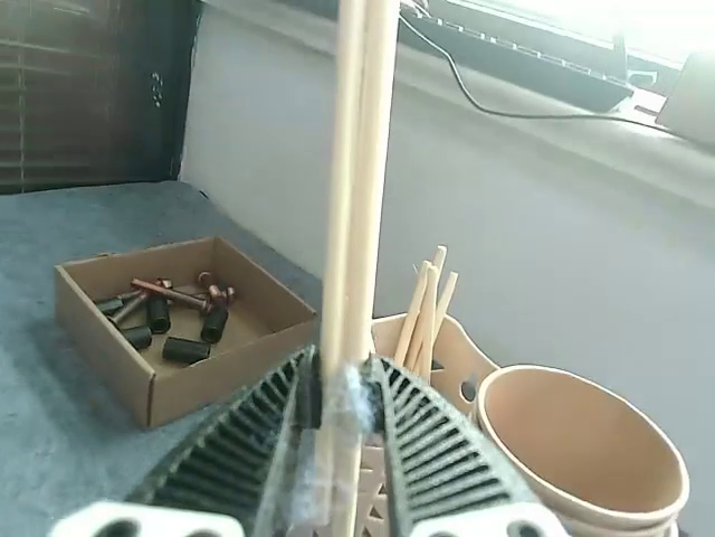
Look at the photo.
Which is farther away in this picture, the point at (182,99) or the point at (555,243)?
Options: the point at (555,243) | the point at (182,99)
the point at (182,99)
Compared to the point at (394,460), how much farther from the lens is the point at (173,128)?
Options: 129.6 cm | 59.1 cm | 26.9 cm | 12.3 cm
59.1 cm
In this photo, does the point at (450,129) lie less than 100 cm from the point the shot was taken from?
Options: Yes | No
Yes
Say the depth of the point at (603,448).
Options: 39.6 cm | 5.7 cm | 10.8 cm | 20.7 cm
20.7 cm
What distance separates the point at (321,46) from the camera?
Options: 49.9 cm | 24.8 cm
49.9 cm
